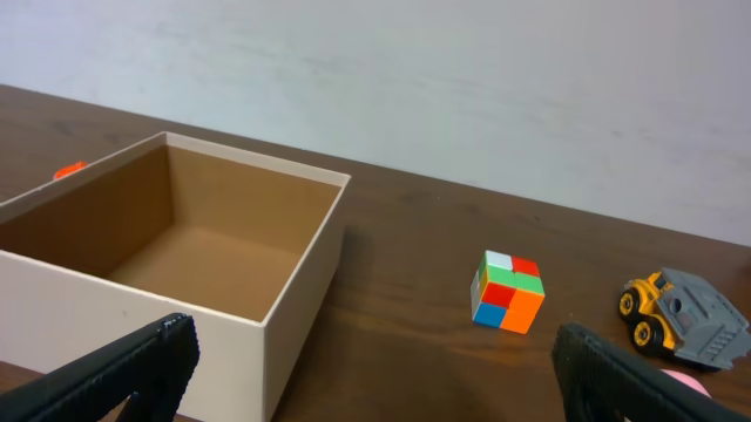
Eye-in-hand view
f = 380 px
Seen from the camera, which direction should I sweep my arm to get from the toy over to the multicoloured cube seen at (x=507, y=285): left or right?
Answer:
left
After a horizontal mirror of the image, is the multicoloured cube seen at (x=507, y=285) found to the left or right of the toy?
Answer:
right
